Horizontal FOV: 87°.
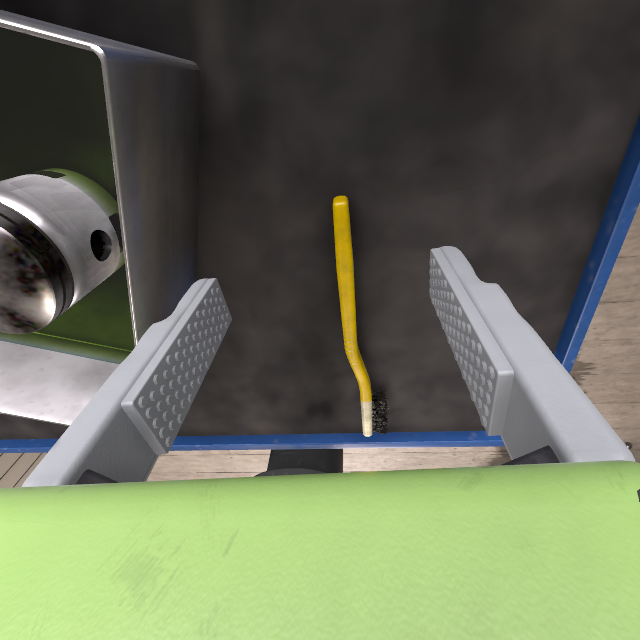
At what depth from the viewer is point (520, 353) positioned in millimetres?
76

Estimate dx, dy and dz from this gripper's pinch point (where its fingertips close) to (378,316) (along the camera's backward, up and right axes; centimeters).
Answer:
(-9.3, -1.3, 4.0)

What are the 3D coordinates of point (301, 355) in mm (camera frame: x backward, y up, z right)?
(-263, -28, -14)

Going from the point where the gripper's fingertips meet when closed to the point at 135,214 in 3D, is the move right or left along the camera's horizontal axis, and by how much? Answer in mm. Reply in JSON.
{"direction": "left", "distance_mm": 74}

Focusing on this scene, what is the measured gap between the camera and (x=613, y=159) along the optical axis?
175 mm

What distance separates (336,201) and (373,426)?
0.19 meters

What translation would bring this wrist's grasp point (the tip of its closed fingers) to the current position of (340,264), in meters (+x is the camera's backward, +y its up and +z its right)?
(-0.056, 0.017, 0.011)

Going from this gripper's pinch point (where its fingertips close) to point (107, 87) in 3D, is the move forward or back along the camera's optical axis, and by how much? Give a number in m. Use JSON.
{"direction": "back", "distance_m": 0.043}

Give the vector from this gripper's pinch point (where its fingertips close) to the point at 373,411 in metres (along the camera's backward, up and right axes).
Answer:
(-0.130, -0.090, 0.042)

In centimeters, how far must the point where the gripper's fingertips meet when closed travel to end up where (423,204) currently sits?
9.1

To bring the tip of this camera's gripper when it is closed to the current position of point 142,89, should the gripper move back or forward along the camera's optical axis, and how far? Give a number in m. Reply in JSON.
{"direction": "back", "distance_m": 0.026}

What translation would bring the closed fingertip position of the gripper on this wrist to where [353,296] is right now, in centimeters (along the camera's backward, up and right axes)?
(-6.9, -0.1, 2.0)

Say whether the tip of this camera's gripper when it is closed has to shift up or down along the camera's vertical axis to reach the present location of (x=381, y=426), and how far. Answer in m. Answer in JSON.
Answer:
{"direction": "down", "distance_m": 0.105}

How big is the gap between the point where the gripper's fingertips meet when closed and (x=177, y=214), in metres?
0.09

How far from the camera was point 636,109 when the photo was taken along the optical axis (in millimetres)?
163

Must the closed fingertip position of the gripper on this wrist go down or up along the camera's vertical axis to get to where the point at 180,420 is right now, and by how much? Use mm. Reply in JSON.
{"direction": "down", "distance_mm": 47}

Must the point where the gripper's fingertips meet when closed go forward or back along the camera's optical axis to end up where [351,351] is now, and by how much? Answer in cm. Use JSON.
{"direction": "forward", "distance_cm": 9.4}

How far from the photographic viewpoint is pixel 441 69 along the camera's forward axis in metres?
0.16
